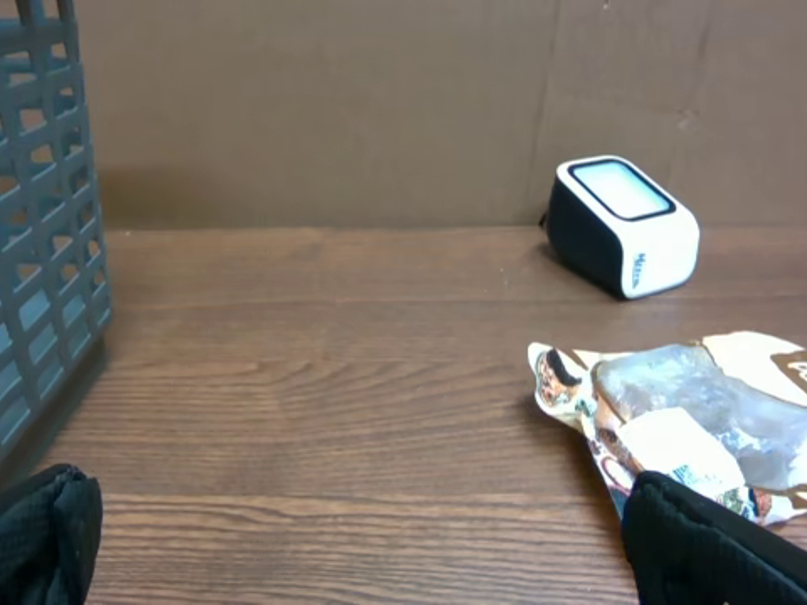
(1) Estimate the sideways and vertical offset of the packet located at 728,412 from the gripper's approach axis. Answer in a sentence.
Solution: Go 21 cm to the right and 11 cm down.
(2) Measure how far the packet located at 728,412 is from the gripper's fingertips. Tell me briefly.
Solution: 29 cm, roughly.
